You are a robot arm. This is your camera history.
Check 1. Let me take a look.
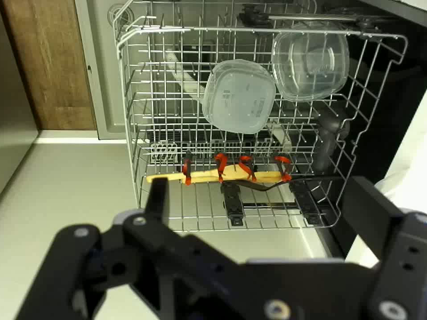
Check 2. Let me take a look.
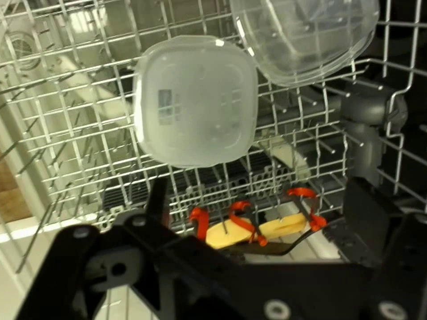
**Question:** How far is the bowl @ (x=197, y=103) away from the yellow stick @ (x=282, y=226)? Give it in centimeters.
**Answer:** ~30.2cm

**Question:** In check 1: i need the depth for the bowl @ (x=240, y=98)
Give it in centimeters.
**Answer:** ~72.3cm

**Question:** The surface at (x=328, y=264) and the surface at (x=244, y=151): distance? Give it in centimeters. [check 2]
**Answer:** ~31.2cm

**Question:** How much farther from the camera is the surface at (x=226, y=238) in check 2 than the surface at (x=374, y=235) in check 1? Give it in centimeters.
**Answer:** 40.2cm

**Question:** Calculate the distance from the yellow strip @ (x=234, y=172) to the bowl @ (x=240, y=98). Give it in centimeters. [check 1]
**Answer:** ~26.5cm

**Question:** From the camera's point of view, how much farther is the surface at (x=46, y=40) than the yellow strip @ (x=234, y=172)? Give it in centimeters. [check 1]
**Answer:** ~32.8cm

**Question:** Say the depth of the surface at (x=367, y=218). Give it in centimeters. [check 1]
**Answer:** ~14.2cm

